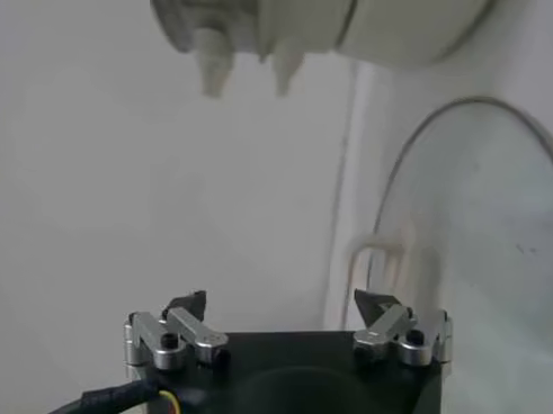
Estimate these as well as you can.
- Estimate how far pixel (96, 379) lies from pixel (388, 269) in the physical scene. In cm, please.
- 68.1 cm
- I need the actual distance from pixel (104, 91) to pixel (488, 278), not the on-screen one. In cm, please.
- 62.7 cm
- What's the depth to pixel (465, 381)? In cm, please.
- 22.7 cm
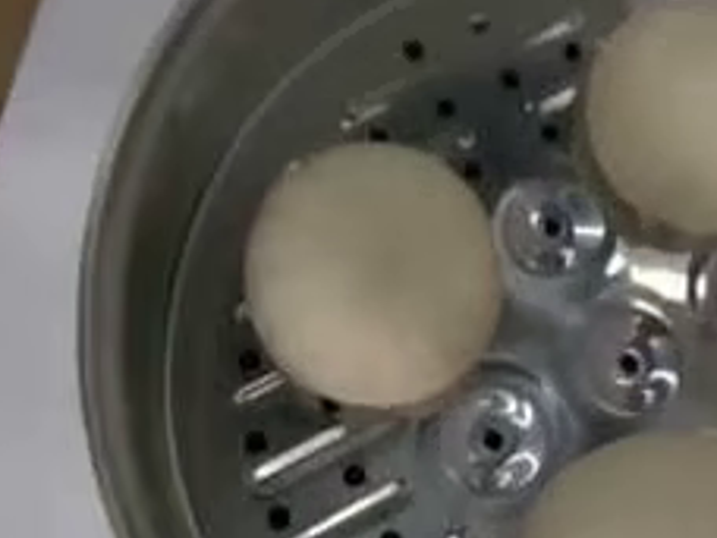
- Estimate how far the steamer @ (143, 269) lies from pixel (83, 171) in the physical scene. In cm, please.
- 23.6 cm
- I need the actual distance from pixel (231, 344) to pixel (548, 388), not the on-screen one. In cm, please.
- 9.6 cm
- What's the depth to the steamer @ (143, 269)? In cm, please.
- 28.2 cm
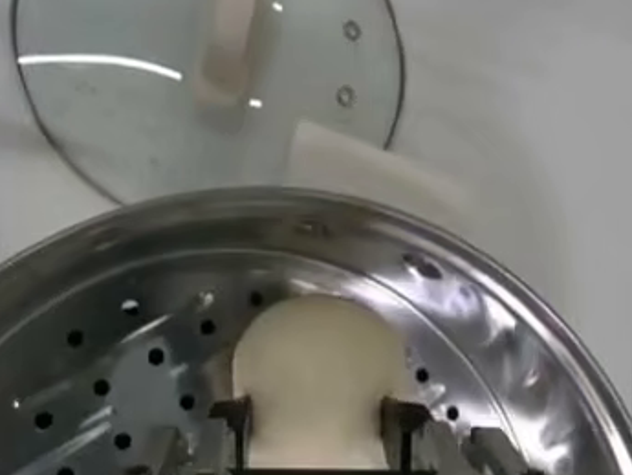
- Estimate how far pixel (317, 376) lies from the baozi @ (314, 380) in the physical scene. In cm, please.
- 0.2 cm
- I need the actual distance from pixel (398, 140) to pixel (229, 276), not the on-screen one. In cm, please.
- 24.7 cm
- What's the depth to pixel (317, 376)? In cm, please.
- 22.6 cm
